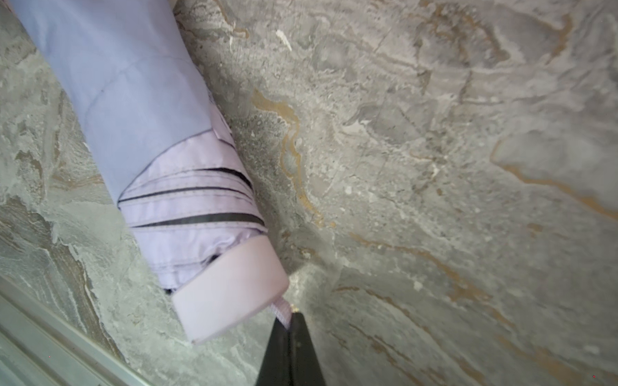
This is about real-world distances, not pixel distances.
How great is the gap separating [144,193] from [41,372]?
0.218m

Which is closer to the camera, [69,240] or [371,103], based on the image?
[371,103]

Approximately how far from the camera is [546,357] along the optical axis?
93 mm

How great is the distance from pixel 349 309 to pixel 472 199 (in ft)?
0.225

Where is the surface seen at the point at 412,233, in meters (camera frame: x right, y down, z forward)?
(0.045, 0.017, 0.105)

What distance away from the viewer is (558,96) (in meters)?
0.094

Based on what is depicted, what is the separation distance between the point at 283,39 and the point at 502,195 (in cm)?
12.0

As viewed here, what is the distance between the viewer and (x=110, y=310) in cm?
15.1

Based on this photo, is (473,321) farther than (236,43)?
No

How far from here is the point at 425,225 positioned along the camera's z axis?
10.4cm

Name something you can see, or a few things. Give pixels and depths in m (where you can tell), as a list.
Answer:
- lavender umbrella (187, 206): 0.087 m
- handle (231, 297)

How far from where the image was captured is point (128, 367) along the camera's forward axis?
146mm

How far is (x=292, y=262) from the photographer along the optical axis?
0.118 meters

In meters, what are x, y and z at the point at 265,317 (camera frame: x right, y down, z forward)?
(-0.023, 0.062, 0.121)

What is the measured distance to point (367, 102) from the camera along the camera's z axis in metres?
0.111

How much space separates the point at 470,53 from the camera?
0.101 metres

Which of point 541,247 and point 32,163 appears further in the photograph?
point 32,163

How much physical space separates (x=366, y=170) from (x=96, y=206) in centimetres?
18.7
